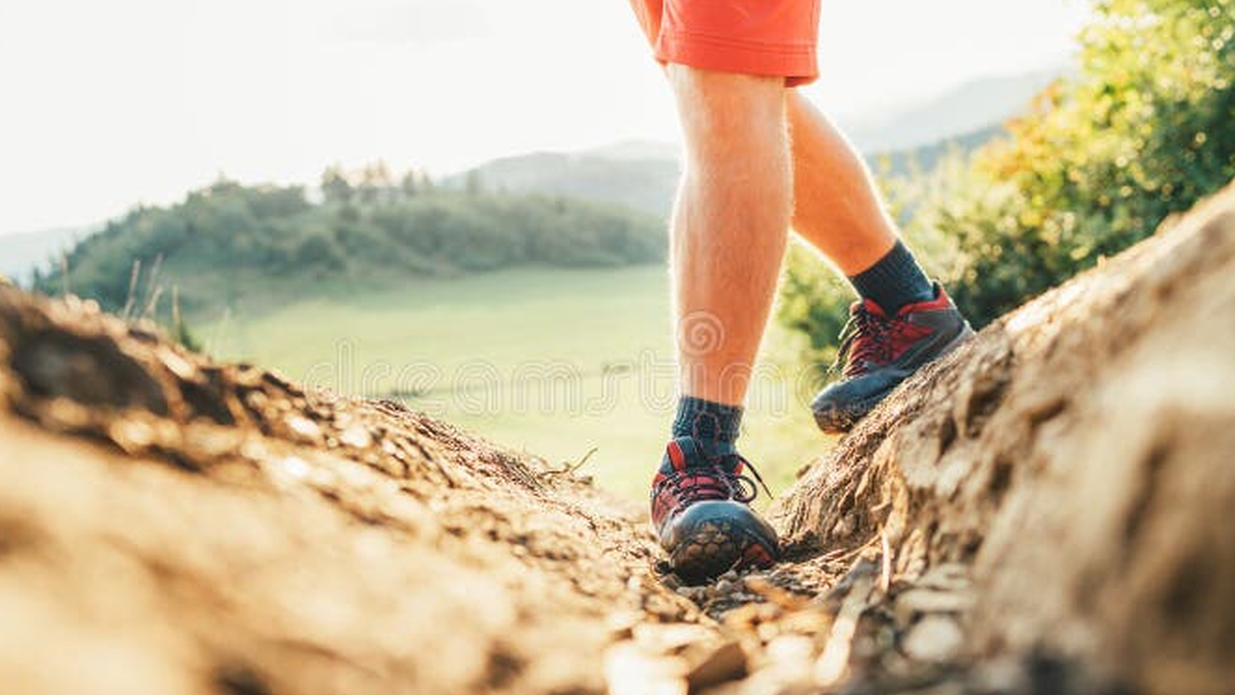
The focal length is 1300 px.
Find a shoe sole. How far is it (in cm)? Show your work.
Location: (874, 401)
Edges: (822, 429), (977, 334)
Apparent span = √((977 - 822)² + (429 - 334)²) = 182 px
True span ≈ 21.0 cm
Distance = focal length × true span / apparent span = 1300 × 21.0 / 182 = 150.0 cm
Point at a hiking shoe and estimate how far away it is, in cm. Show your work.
Location: (885, 354)
Edges: (813, 416), (950, 300)
Apparent span = √((950 - 813)² + (416 - 300)²) = 180 px
True span ≈ 20.9 cm
Distance = focal length × true span / apparent span = 1300 × 20.9 / 180 = 150.9 cm
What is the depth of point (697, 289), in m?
1.23
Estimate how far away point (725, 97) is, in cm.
121.3
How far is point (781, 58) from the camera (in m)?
1.22
